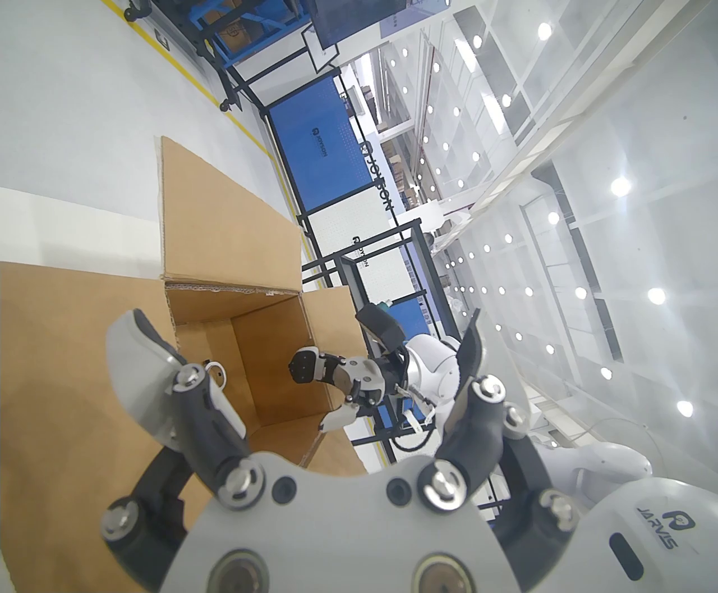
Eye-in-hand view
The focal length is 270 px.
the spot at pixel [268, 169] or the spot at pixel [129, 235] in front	The spot at pixel [129, 235]
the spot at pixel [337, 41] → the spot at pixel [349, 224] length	1.67 m
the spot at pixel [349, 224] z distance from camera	3.14 m
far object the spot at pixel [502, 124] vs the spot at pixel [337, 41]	The spot at pixel [502, 124]
